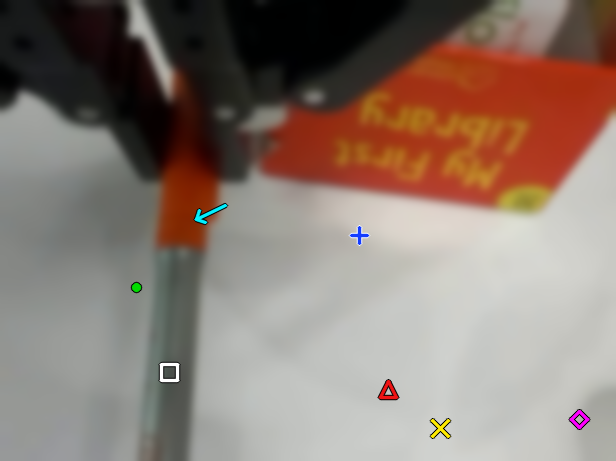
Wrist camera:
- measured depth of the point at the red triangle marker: 252 mm.
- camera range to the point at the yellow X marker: 245 mm.
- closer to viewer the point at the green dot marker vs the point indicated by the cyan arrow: The point indicated by the cyan arrow.
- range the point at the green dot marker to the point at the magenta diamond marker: 187 mm.
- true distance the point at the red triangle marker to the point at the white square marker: 127 mm.
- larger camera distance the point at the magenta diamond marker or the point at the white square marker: The point at the magenta diamond marker.
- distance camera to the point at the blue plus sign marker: 291 mm.
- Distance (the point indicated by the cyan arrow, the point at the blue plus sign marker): 142 mm.
